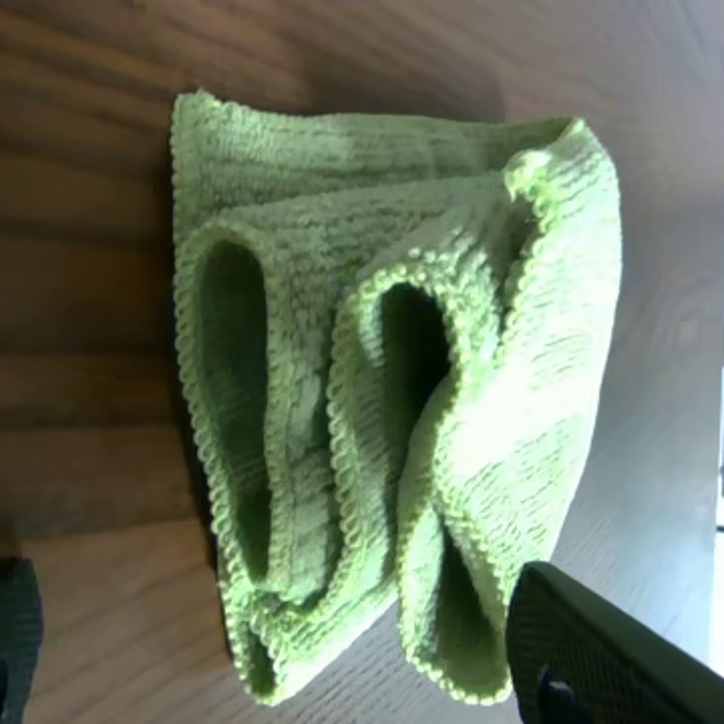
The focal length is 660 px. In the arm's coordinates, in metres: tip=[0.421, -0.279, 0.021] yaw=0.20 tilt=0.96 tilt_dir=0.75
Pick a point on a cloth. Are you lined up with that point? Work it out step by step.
Cloth: at (399, 242)
Going straight down, the gripper lands at: (126, 551)
Error right in the picture ≈ 0.025 m
Error up in the picture ≈ 0.054 m
Picture right, in the arm's axes = (cos(yaw), sin(yaw)) = (cos(0.20), sin(0.20)) = (0.980, 0.199)
Picture up, in the arm's axes = (-sin(yaw), cos(yaw)) = (-0.199, 0.980)
Move = error right × picture right + error up × picture up = 0.025 × (0.980, 0.199) + 0.054 × (-0.199, 0.980) = (0.014, 0.058) m
Target = tip + move = (0.421, -0.279) + (0.014, 0.058) = (0.435, -0.221) m
Distance to move = √(0.014² + 0.058²) = 0.060 m
Lined up (within 0.02 m)? 0.060 ≥ 0.02, so no
